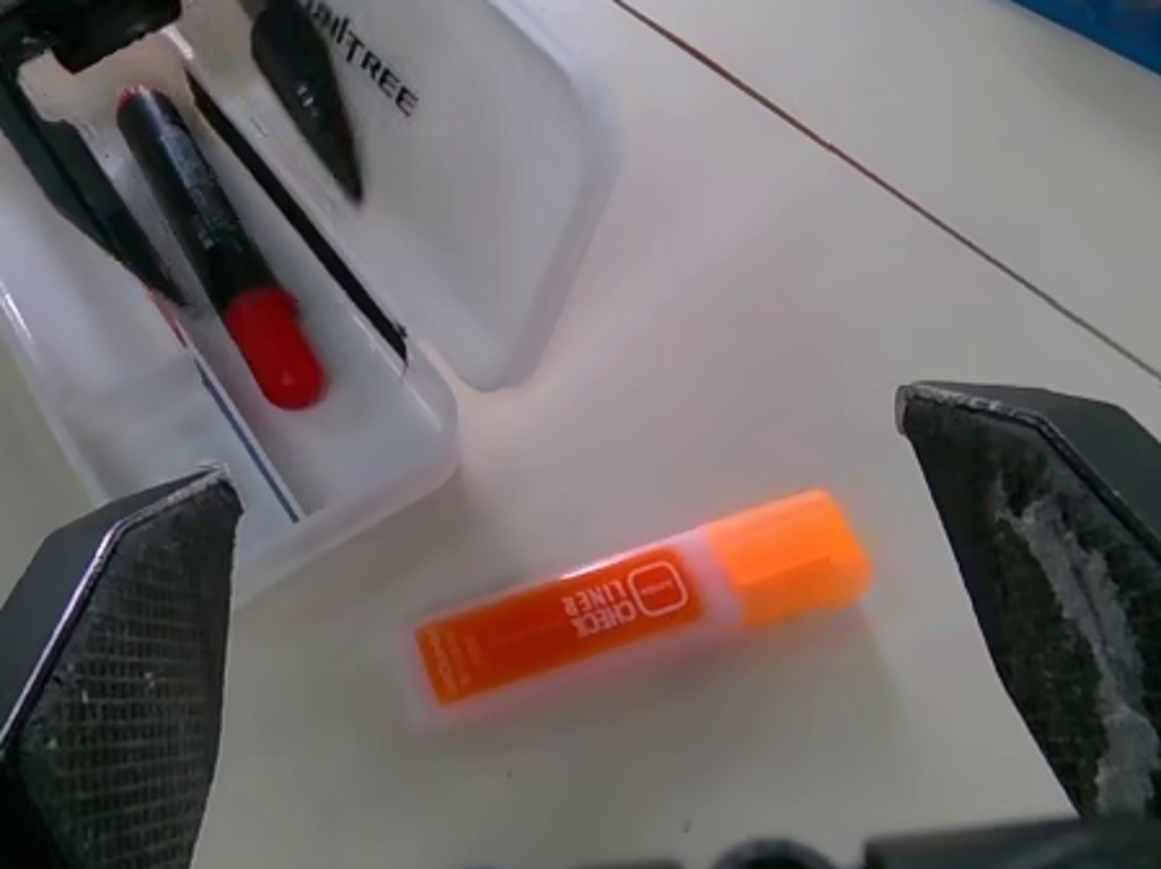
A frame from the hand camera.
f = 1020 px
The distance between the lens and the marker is 0.27m.
